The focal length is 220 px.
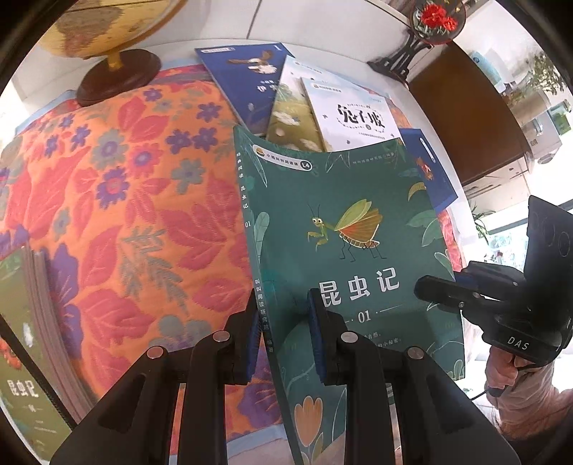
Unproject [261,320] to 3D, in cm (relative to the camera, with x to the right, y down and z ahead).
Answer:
(-1.1, 4.0, 10.1)

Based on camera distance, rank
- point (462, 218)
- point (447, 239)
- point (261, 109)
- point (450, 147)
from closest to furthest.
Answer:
1. point (261, 109)
2. point (447, 239)
3. point (462, 218)
4. point (450, 147)

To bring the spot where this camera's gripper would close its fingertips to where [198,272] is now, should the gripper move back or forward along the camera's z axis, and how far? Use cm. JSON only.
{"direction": "forward", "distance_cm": 4.2}

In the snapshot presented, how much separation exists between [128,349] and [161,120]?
0.230 meters

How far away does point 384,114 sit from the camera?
0.991ft

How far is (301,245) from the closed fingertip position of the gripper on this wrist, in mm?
35

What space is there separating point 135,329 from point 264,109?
266mm

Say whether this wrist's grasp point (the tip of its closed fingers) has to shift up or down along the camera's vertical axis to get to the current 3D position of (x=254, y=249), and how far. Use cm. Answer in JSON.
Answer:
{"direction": "up", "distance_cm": 2.9}

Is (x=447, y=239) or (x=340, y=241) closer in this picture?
(x=340, y=241)

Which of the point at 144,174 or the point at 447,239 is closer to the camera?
the point at 144,174

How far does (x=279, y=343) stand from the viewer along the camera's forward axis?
104 mm

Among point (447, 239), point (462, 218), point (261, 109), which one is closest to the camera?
point (261, 109)

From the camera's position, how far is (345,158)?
0.599 ft

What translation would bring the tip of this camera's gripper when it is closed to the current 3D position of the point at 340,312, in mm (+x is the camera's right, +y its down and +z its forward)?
(38, 15, 8)

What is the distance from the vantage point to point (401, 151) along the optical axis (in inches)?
6.74

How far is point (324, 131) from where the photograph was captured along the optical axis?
246 millimetres

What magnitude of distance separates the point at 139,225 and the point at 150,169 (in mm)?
56

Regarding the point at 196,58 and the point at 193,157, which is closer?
the point at 193,157

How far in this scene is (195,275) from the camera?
6.75 inches

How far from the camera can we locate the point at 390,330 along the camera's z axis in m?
0.135

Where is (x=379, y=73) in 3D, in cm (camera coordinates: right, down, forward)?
(24.9, -43.3, 41.9)

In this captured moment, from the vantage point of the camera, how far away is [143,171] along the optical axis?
172 millimetres

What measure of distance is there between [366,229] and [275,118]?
164 millimetres

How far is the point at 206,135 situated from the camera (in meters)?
0.204

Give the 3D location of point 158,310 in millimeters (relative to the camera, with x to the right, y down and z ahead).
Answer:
(-104, 59, 153)

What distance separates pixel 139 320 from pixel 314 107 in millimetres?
305

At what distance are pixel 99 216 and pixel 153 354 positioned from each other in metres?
0.159
